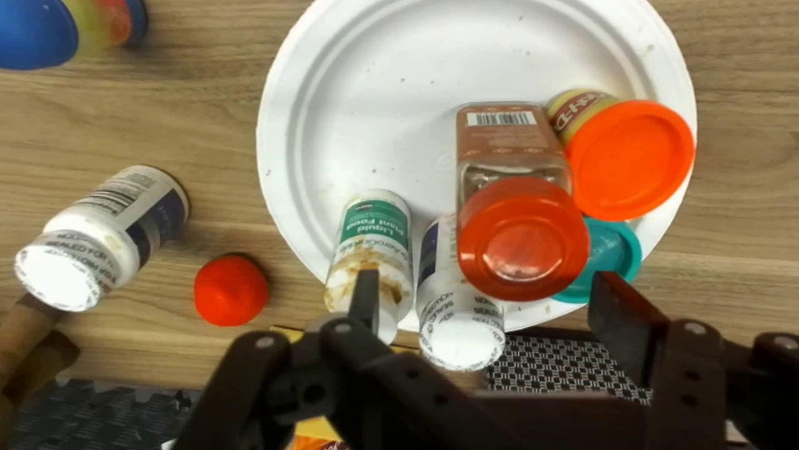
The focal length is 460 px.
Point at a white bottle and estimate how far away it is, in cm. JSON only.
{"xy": [101, 238], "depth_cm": 22.2}
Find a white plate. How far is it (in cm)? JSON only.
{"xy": [384, 61], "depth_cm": 22.5}
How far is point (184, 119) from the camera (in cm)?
25.5
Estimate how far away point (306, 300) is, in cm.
32.0
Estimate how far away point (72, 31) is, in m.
0.182
